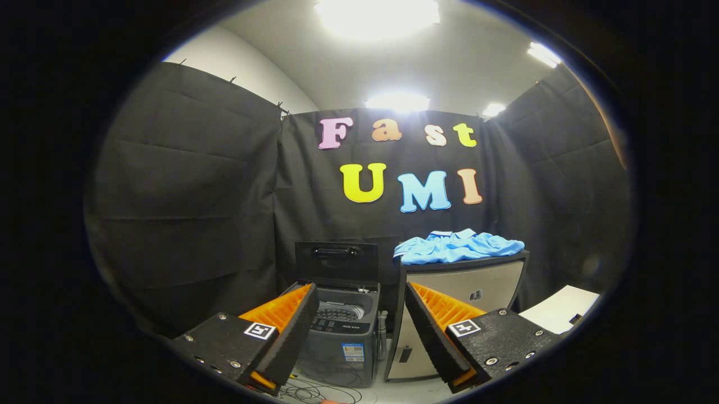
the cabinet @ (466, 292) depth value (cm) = 34
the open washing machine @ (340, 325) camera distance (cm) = 44
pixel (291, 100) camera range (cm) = 157
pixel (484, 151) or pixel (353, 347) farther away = pixel (484, 151)
